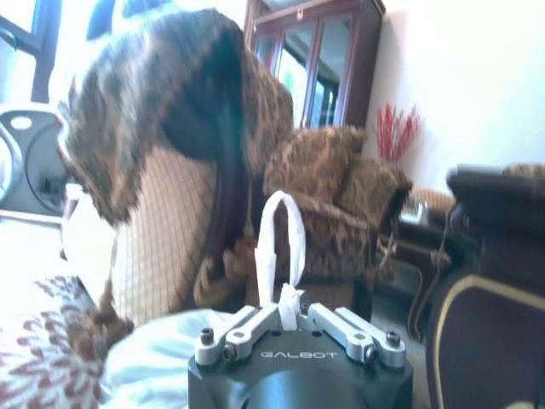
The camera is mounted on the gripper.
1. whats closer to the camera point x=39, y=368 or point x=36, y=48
Point x=39, y=368 is nearer.
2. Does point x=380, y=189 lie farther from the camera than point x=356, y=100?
no
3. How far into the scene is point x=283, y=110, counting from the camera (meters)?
1.56 m.
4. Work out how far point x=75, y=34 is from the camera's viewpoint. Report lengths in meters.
Around 2.48 m.
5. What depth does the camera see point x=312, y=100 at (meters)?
Somewhere near 2.83 m.
